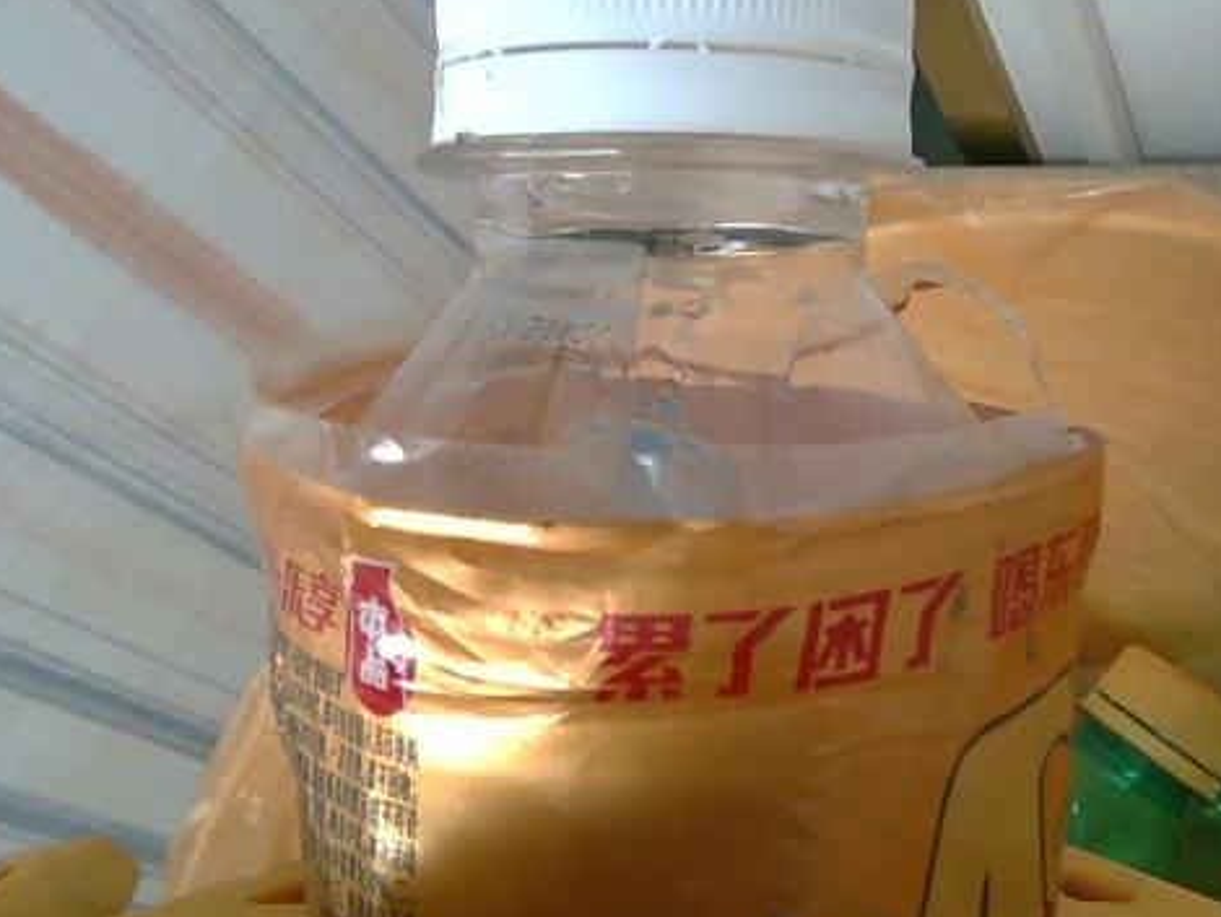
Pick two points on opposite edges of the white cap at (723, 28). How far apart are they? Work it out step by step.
True size ≈ 3.5 cm
Edges: (438, 24), (911, 31)
Size in the image = √((911 - 438)² + (31 - 24)²) = 473 px
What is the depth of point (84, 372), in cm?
52.1
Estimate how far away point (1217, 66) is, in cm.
50.8
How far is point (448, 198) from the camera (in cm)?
63.5
